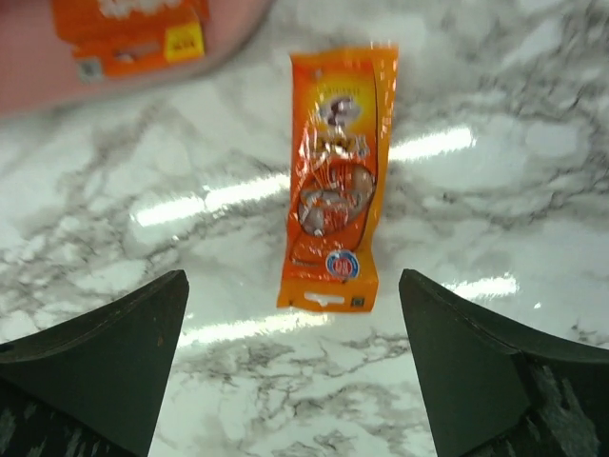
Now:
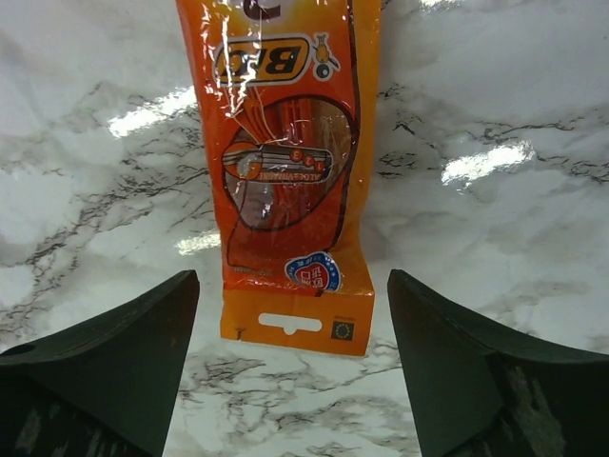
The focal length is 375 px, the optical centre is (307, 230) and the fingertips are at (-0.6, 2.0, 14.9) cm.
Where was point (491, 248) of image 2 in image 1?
[450, 266]
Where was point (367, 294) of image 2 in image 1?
[374, 281]
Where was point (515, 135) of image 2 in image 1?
[459, 199]
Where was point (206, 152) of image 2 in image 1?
[290, 191]
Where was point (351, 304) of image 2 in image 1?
[364, 286]
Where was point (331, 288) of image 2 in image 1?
[352, 276]
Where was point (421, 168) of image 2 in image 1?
[408, 213]
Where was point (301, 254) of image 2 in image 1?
[337, 252]
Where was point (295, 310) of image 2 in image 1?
[328, 291]
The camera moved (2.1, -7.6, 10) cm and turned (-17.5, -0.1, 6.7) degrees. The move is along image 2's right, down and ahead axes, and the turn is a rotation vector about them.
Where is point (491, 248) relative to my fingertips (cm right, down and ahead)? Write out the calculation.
Match in image 1: (450, 266)
Lens distortion: small
Corrected for the turn = (450, 266) rotated by (17.5, 0.1, -6.7) degrees = (451, 133)
Disparity in y = 133 - 248 = -115 px
Pixels from centre = 133 - 230 = -97 px
Depth = (focal length * move down - pixels from centre * move ahead) / disparity = (375 * (-7.6) - (-97) * 10) / (-115) = (-2850 - (-970)) / (-115) = -1880 / (-115) = 16.3 cm
Right of the camera = (x - centre x) * depth / focal length = (491 - 307) * 16.3 / 375 = 8.0 cm
Down from the camera = (y - centre y) * depth / focal length = (248 - 230) * 16.3 / 375 = 0.8 cm
Offset = (right, down, depth) - fingertips = (8.0, 0.8, 16.3) - (-0.6, 2.0, 14.9) = (8.6, -1.2, 1.4) cm
Between the fingers? no
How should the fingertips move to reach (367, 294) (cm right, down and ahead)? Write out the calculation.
Match in image 1: (374, 281)
Lens distortion: small
Corrected for the turn = (374, 281) rotated by (17.5, 0.1, -6.7) degrees = (374, 157)
Disparity in y = 157 - 294 = -137 px
Pixels from centre = 157 - 230 = -73 px
Depth = (focal length * move down - pixels from centre * move ahead) / disparity = (375 * (-7.6) - (-73) * 10) / (-137) = (-2850 - (-730)) / (-137) = -2120 / (-137) = 15.5 cm
Right of the camera = (x - centre x) * depth / focal length = (367 - 307) * 15.5 / 375 = 2.5 cm
Down from the camera = (y - centre y) * depth / focal length = (294 - 230) * 15.5 / 375 = 2.6 cm
Offset = (right, down, depth) - fingertips = (2.5, 2.6, 15.5) - (-0.6, 2.0, 14.9) = (3.1, 0.6, 0.6) cm
Between the fingers? maybe
